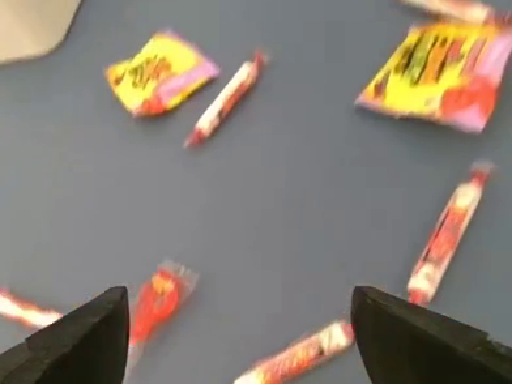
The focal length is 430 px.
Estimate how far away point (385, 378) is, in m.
0.090
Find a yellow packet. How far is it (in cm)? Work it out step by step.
Location: (153, 80)
Endpoints: (122, 101), (195, 48)
Size in the image = sqrt((195 - 122)**2 + (101 - 48)**2) = 90 px
Physical size ~ 7.4 cm
Distance = focal length * physical size / size in the image = 430 * 7.4 / 90 = 35.4 cm
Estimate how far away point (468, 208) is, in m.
0.211
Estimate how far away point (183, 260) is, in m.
0.268
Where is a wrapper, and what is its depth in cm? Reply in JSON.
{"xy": [435, 84], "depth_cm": 23.9}
